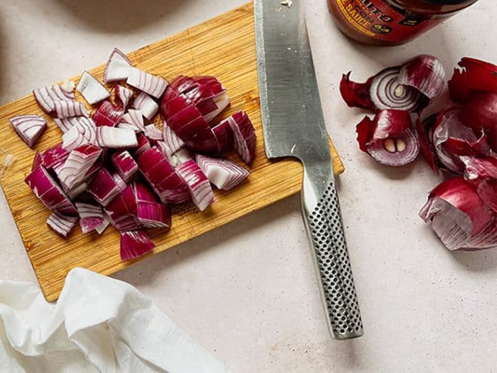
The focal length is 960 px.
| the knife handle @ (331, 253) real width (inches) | 1.0 |
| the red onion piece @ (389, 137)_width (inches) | 1.7 |
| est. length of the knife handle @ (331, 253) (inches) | 4.9 |
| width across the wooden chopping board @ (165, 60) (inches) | 5.7 |
